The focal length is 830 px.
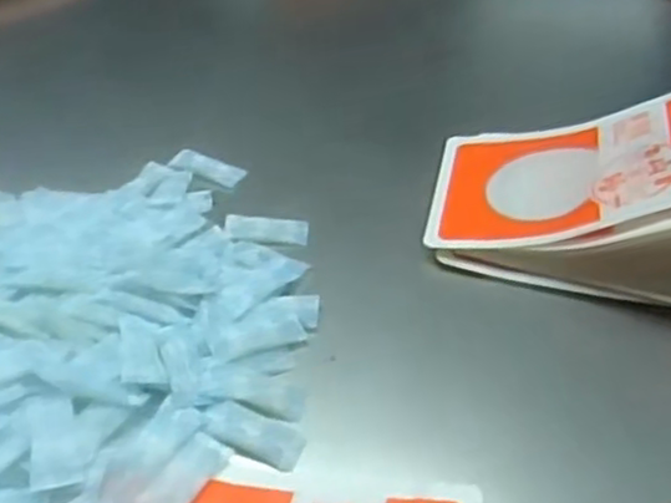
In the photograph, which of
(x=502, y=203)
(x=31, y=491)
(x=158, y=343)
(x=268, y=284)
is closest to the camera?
(x=31, y=491)

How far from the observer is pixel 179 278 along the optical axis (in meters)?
0.604

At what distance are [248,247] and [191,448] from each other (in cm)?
18.7

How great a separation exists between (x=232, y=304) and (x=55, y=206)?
0.612 ft

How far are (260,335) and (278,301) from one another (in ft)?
0.114

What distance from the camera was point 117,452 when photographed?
507 millimetres

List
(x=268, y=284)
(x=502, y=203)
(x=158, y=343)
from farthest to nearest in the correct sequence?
(x=502, y=203) → (x=268, y=284) → (x=158, y=343)

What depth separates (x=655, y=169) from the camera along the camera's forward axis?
23.92 inches

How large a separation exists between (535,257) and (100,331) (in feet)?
1.056

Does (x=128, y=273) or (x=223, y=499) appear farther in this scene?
(x=128, y=273)

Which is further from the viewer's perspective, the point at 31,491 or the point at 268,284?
the point at 268,284

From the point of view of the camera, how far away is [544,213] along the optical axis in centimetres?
64.4

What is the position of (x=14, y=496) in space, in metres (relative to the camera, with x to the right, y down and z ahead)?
(-0.181, 0.137, 0.477)

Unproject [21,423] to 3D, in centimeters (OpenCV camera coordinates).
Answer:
(-18.9, 10.3, 50.6)

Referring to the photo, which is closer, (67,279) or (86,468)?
(86,468)

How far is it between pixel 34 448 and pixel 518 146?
46.7cm

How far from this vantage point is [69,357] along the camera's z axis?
1.754 feet

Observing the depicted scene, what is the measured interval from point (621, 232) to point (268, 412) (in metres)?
0.278

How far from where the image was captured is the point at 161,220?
666mm

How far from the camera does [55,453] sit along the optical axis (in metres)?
0.484

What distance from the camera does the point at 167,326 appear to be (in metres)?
0.564

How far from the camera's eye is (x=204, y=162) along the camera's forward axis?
2.399ft

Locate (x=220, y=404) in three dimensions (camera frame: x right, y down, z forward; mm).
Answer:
(-73, 97, 537)
